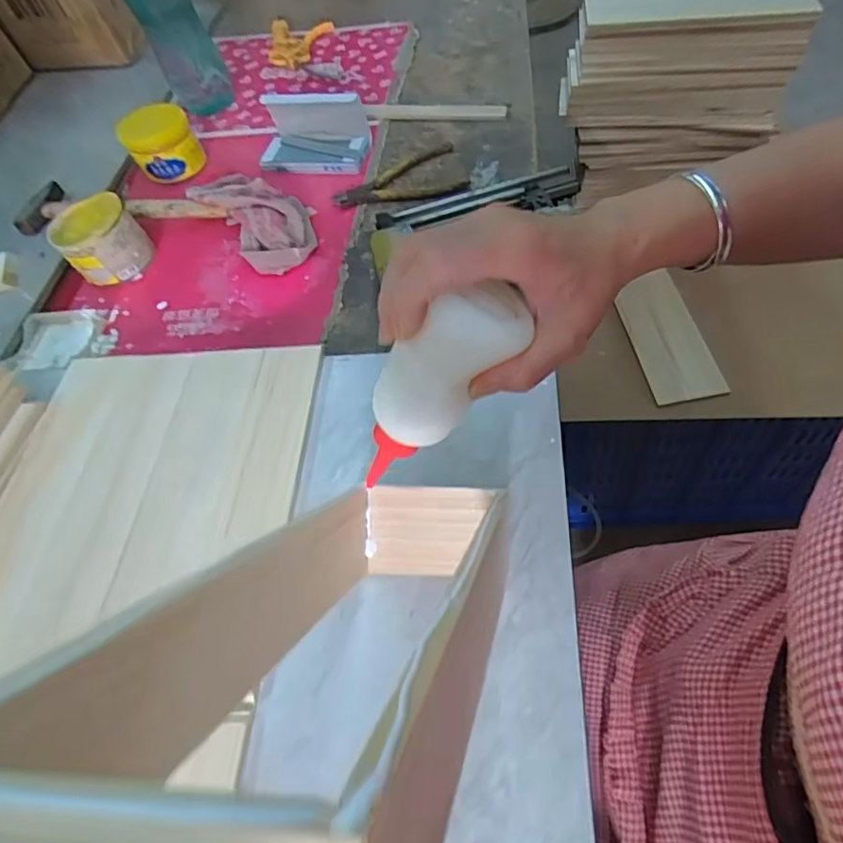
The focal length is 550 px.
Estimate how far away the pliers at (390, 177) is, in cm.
64.3
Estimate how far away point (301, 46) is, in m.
0.865
